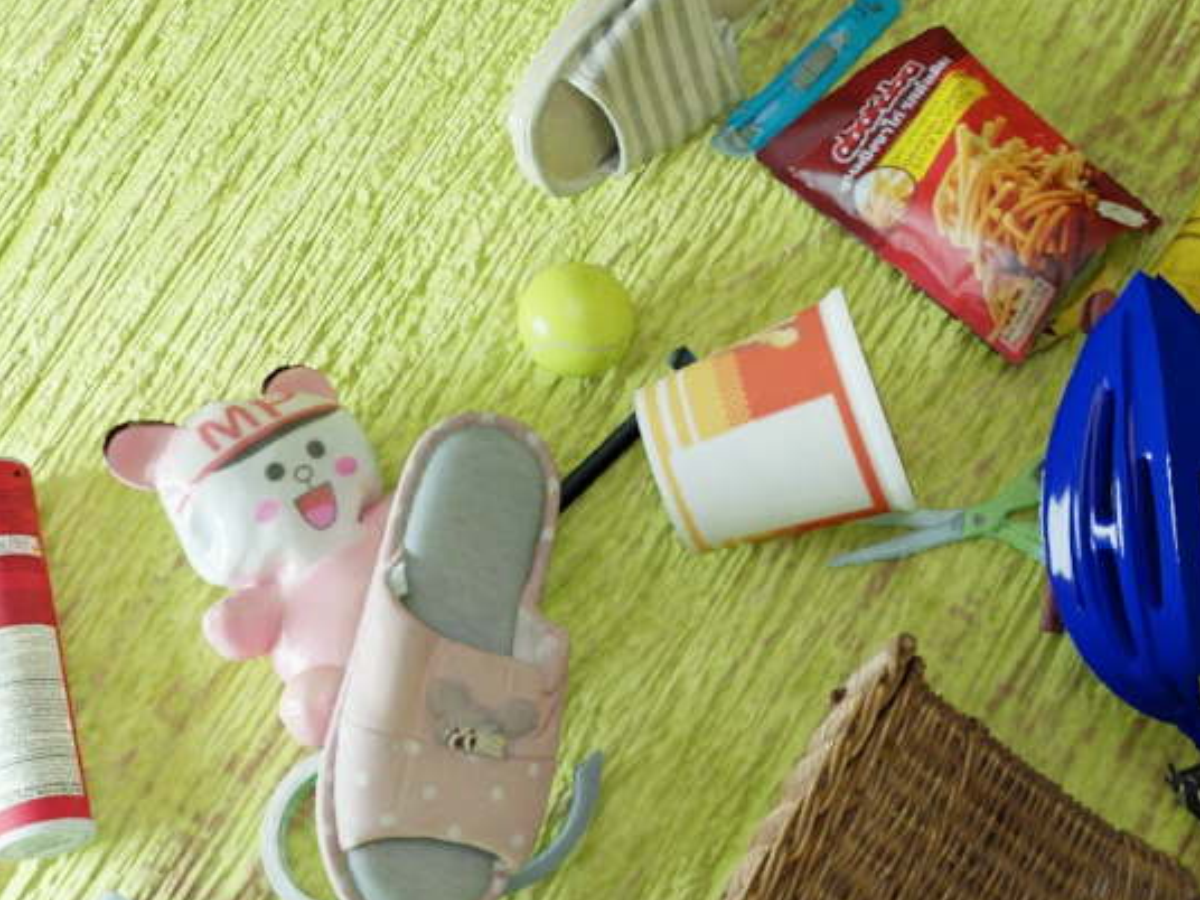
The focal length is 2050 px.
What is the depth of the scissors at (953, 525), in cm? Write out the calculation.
Edge pixels: (831, 559), (1042, 556)
True size across the view ≈ 11.6 cm
Apparent size = √((1042 - 831)² + (559 - 556)²) = 211 px
Depth = focal length · true size / apparent size = 2050 · 11.6 / 211 = 112.7 cm
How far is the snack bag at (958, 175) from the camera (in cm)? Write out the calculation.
Edge pixels: (835, 91), (1071, 301)
True size across the view ≈ 18.2 cm
Apparent size = √((1071 - 835)² + (301 - 91)²) = 316 px
Depth = focal length · true size / apparent size = 2050 · 18.2 / 316 = 118.1 cm
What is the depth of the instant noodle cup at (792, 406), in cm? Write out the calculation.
Edge pixels: (652, 477), (880, 396)
True size across the view ≈ 12.8 cm
Apparent size = √((880 - 652)² + (477 - 396)²) = 242 px
Depth = focal length · true size / apparent size = 2050 · 12.8 / 242 = 108.4 cm
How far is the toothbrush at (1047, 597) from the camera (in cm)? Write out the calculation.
Edge pixels: (1099, 288), (1047, 635)
True size across the view ≈ 18.9 cm
Apparent size = √((1099 - 1047)² + (635 - 288)²) = 351 px
Depth = focal length · true size / apparent size = 2050 · 18.9 / 351 = 110.4 cm
